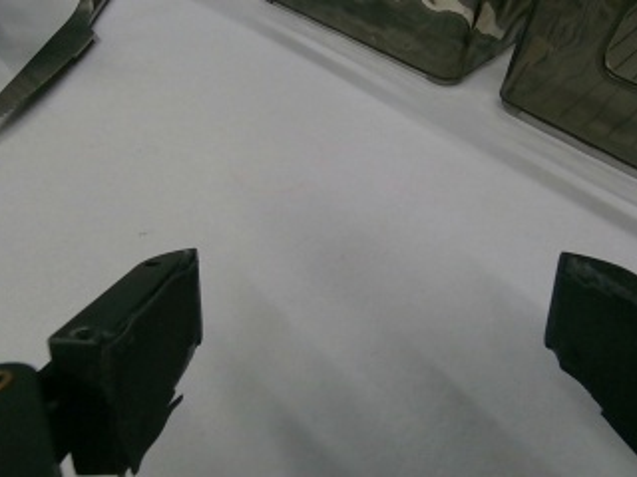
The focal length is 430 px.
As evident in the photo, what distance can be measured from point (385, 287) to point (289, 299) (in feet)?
0.10

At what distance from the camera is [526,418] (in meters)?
0.11

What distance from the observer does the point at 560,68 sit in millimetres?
168

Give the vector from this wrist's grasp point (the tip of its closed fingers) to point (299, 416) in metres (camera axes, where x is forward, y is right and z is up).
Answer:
(0.004, -0.017, -0.041)

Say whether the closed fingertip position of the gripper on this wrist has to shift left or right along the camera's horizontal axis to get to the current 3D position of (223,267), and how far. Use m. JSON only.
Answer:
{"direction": "left", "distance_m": 0.044}

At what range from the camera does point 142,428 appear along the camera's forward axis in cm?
6.5

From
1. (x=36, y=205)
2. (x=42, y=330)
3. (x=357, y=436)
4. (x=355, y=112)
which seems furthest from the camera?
(x=355, y=112)

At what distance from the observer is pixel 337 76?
0.22 m

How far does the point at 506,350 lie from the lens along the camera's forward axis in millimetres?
125

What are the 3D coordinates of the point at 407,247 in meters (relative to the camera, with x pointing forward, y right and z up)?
(0.150, 0.031, -0.003)

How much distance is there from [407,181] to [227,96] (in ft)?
0.33

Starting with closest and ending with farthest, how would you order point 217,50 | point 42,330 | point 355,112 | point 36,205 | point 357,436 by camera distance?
point 357,436 < point 42,330 < point 36,205 < point 355,112 < point 217,50

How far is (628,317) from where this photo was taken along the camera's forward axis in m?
0.07

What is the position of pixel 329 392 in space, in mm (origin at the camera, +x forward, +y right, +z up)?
(120, 3, -43)

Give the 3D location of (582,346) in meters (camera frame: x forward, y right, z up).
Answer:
(0.083, 0.051, -0.021)

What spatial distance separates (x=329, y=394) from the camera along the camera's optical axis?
0.392ft

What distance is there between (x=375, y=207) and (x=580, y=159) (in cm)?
9.1

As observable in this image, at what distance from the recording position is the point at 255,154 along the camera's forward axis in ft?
0.60

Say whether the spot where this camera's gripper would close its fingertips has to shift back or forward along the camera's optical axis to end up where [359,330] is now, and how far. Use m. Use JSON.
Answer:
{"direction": "forward", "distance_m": 0.019}

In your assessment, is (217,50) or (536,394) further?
(217,50)

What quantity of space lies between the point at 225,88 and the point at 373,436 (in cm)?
17.3

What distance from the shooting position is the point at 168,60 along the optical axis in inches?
9.16

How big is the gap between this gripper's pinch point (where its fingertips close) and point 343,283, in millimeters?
31

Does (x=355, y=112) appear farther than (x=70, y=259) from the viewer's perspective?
Yes

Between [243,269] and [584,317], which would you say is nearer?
[584,317]

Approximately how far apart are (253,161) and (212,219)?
0.110ft

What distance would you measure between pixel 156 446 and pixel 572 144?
0.624 feet
